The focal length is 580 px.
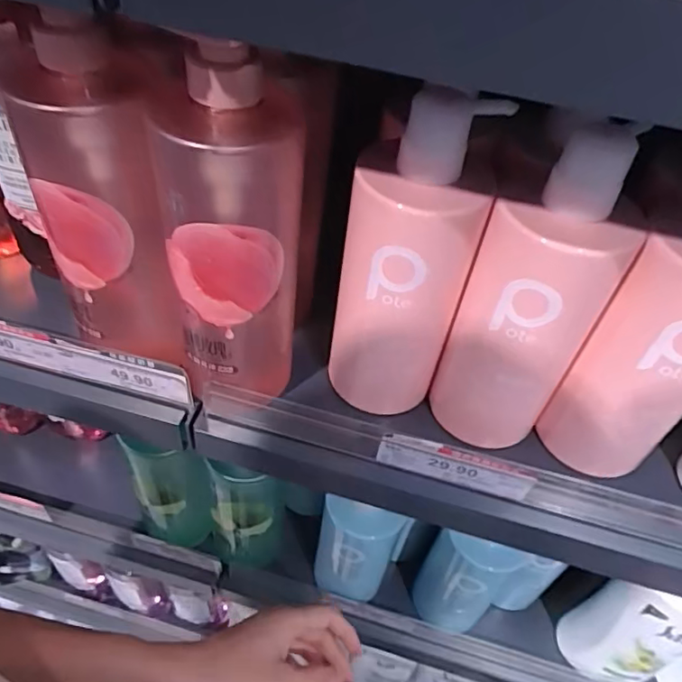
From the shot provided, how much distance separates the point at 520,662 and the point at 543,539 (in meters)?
0.312

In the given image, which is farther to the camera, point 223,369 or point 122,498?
point 122,498

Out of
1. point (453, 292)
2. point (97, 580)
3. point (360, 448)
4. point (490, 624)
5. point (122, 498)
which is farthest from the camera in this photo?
point (97, 580)

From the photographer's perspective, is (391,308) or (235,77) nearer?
(235,77)

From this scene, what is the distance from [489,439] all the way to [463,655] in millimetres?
336

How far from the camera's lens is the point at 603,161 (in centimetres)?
28.9

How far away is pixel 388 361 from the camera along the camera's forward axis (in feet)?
1.288

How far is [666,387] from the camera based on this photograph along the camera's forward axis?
0.338m

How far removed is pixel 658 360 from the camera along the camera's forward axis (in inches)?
12.78

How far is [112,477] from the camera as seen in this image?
2.599ft

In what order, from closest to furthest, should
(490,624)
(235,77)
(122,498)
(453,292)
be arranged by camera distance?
(235,77)
(453,292)
(490,624)
(122,498)

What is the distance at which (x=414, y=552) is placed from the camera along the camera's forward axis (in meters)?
0.673

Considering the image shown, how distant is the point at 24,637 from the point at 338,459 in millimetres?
246

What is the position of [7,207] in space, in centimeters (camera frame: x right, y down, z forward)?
(-25.7, -10.2, 43.8)

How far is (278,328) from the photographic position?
42.7 centimetres

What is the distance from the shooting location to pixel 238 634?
413mm

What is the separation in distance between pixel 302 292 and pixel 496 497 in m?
0.225

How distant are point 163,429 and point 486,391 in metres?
0.228

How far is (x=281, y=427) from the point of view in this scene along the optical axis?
0.407m

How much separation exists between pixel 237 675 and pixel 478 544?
24.2cm

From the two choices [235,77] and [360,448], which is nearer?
[235,77]

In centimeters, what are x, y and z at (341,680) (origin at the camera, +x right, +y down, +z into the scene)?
(0.0, 26.9, 44.7)

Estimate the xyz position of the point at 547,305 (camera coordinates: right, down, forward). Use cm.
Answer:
(11.1, -1.9, 31.6)
